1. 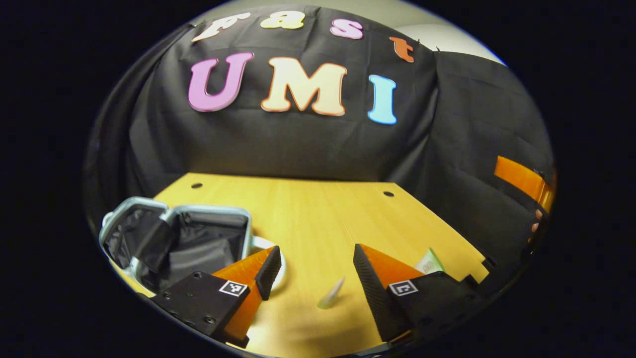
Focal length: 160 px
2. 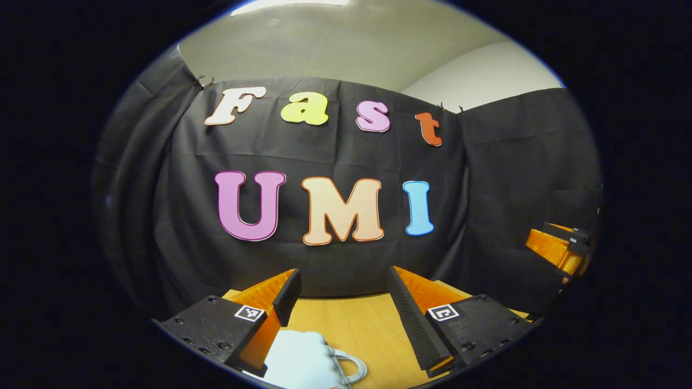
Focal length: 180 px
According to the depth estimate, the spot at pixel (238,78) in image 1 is 0.430 m from the camera.
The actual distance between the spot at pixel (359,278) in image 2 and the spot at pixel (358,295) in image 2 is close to 0.110 m.
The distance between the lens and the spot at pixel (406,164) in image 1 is 0.749 m.
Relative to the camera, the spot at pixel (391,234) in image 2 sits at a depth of 0.704 m.
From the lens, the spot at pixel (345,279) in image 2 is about 0.646 m away.
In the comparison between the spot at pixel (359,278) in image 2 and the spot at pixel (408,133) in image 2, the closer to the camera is the spot at pixel (359,278) in image 2.
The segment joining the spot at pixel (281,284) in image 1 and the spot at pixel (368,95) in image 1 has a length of 0.780 m.
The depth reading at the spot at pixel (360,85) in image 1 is 0.546 m.
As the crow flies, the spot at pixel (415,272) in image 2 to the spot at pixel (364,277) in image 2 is 0.268 m.
